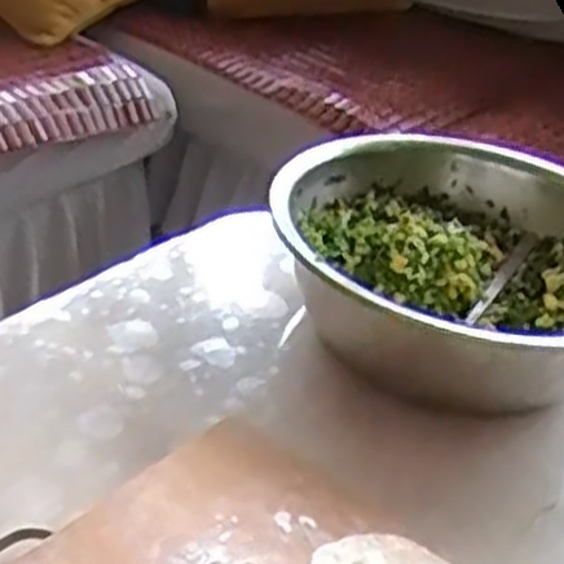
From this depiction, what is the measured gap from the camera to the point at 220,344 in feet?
2.279

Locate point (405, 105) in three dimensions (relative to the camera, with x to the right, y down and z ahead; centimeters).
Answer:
(16.2, -23.2, 131.5)

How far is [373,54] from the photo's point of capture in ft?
4.884

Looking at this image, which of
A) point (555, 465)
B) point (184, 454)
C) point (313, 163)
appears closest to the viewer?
point (184, 454)

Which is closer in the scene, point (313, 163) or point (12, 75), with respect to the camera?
point (313, 163)

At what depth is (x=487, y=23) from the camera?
1.598m

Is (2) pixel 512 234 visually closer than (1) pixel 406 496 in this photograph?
No

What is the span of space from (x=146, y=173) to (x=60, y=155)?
8.72 inches

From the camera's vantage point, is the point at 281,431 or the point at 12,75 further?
the point at 12,75

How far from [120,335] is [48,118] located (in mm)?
547

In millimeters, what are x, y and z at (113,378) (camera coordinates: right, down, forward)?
(-110, 63, 646)

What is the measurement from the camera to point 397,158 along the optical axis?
0.788 metres

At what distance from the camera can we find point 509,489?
2.011 feet

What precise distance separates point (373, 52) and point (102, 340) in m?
0.941

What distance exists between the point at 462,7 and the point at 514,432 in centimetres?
113.2

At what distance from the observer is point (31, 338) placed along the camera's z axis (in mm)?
663

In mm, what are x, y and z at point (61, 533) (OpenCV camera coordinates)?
(-112, 127, 504)

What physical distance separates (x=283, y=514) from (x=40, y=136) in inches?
28.43

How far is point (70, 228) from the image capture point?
127.5cm

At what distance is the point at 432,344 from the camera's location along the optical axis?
60.6cm

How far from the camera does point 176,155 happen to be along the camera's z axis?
1389 mm

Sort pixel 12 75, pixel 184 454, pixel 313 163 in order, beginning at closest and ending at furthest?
pixel 184 454 < pixel 313 163 < pixel 12 75

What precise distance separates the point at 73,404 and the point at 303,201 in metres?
0.237
